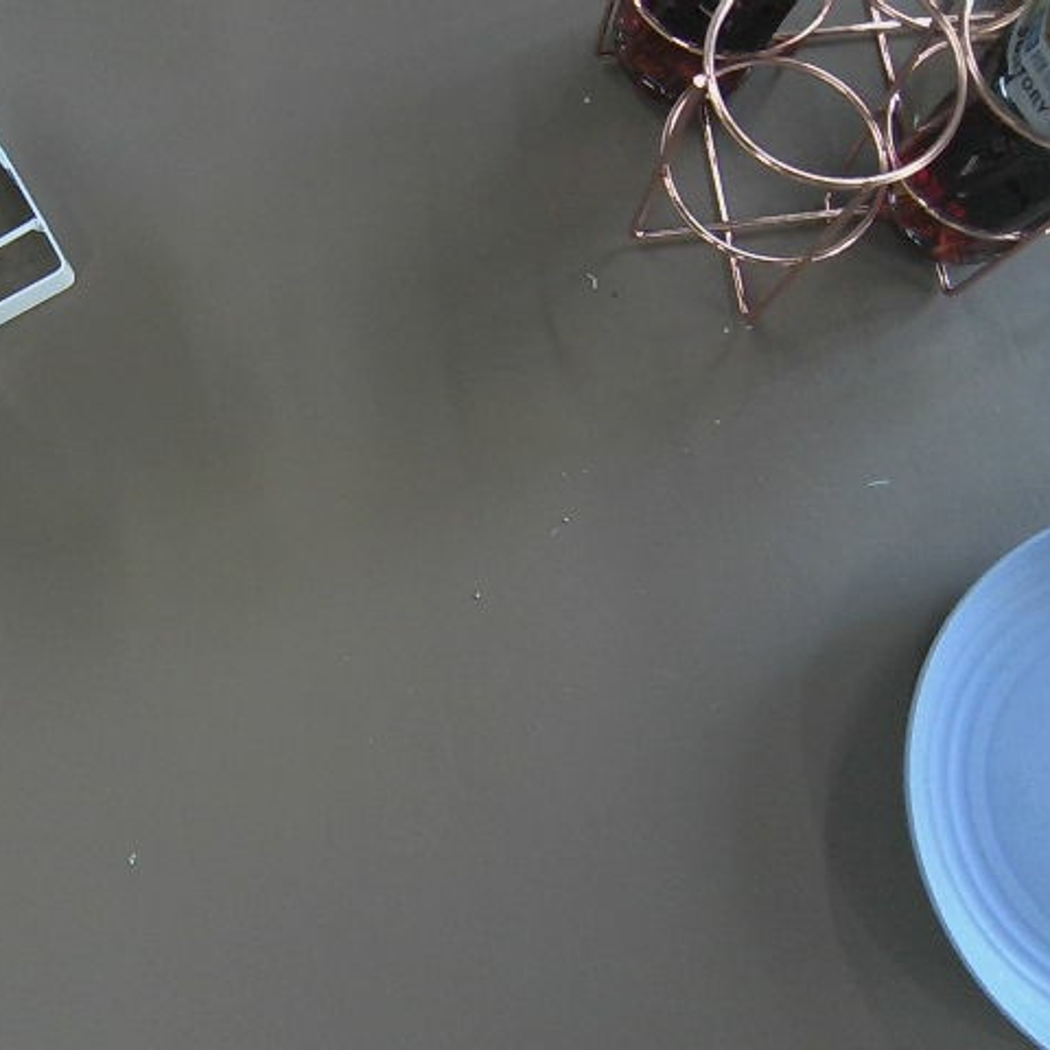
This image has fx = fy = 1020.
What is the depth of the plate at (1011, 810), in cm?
37.6
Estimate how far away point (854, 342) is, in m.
0.44
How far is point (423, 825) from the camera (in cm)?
40.7
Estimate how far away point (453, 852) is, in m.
0.41
